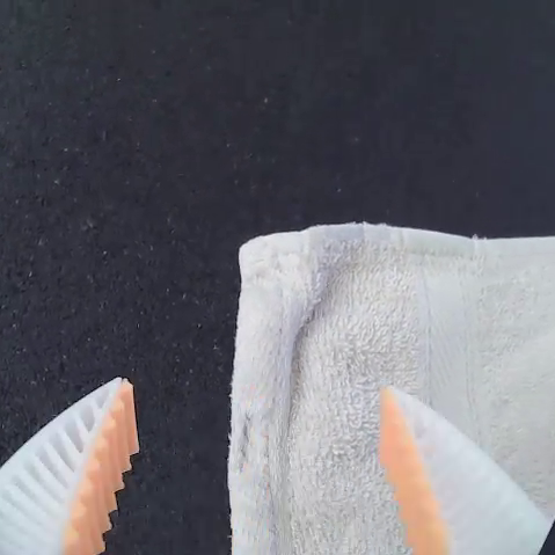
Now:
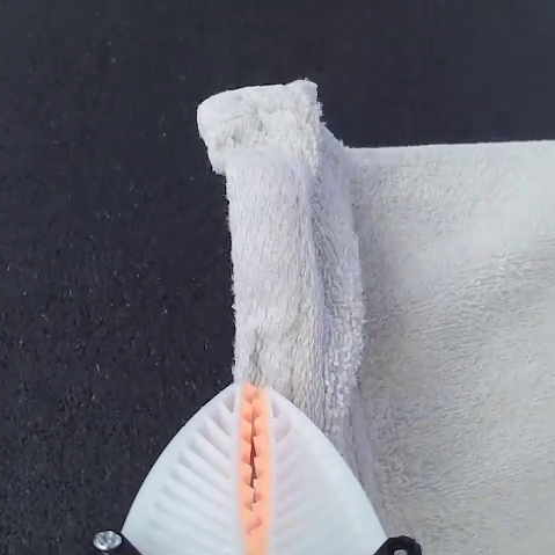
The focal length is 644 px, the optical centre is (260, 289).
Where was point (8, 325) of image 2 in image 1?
[180, 355]
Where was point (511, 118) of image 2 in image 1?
out of view
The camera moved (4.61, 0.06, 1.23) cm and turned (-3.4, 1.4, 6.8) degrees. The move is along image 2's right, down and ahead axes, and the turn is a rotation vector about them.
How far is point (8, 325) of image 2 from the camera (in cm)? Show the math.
Same point in image 1: (180, 355)
Lens distortion: too large to triangulate
Depth by eye ≈ 16.9 cm
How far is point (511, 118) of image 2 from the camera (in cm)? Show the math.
Same point in image 1: out of view, so can't triangulate
Depth by eye ≈ 22.6 cm
